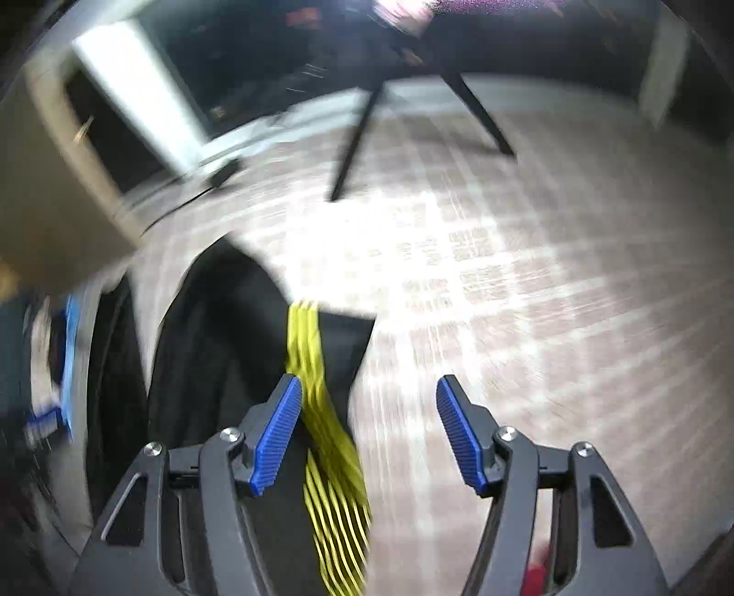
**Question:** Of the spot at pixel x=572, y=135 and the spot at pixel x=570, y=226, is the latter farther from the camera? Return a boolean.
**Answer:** False

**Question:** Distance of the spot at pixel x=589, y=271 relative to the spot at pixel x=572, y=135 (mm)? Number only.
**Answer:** 269

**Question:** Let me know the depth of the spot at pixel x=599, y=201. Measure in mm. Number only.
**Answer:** 254

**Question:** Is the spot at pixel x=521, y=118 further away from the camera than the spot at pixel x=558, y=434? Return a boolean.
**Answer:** True

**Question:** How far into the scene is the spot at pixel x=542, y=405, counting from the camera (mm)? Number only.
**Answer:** 194

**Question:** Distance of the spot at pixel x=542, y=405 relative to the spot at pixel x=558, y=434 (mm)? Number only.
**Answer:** 33

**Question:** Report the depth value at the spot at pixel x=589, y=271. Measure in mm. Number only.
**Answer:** 227

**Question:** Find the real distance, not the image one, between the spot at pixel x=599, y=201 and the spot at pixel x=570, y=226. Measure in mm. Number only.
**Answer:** 84

